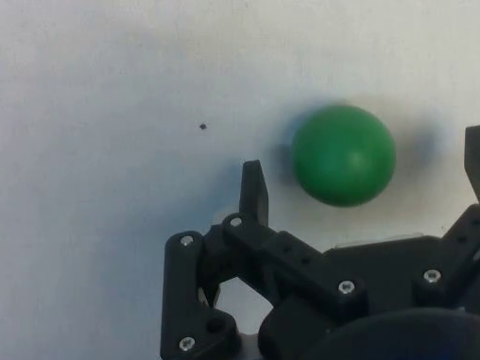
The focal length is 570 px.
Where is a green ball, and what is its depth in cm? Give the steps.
Pixel: (344, 154)
Edge pixels: (298, 129), (388, 182)
Size in the image = √((388 − 298)² + (182 − 129)²) = 104 px
Actual size ≈ 4.4 cm
Distance = focal length × actual size ÷ size in the image = 570 × 4.4 ÷ 104 = 24.1 cm
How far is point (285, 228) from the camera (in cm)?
29.0
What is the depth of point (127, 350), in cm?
33.1
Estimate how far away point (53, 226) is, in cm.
28.0
